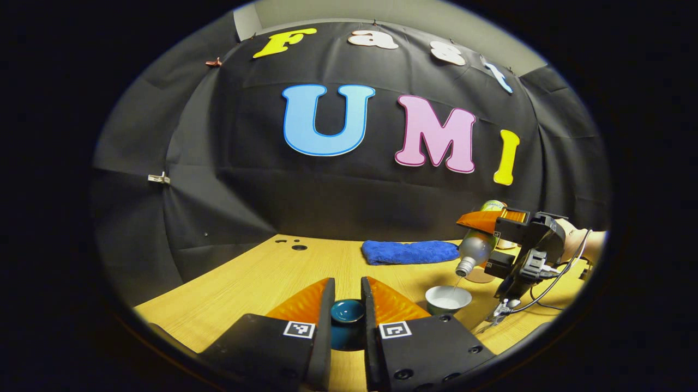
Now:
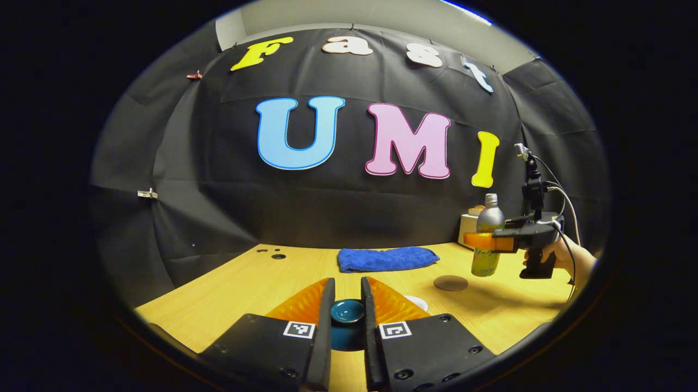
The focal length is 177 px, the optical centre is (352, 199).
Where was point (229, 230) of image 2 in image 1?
[246, 218]
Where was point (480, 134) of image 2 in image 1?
[502, 132]
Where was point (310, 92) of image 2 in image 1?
[339, 80]
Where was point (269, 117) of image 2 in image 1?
[297, 102]
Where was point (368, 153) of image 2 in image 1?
[398, 143]
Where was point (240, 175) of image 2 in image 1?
[263, 161]
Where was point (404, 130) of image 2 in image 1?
[433, 123]
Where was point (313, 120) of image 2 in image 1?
[343, 107]
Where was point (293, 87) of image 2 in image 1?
[321, 75]
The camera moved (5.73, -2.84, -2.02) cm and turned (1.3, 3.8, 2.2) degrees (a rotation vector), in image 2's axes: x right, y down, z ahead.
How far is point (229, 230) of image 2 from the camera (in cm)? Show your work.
Same point in image 1: (246, 218)
Lens distortion: too large to triangulate
Estimated depth ≈ 60.7 cm
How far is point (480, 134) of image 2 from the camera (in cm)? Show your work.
Same point in image 1: (502, 132)
Lens distortion: too large to triangulate
Estimated depth ≈ 65.8 cm
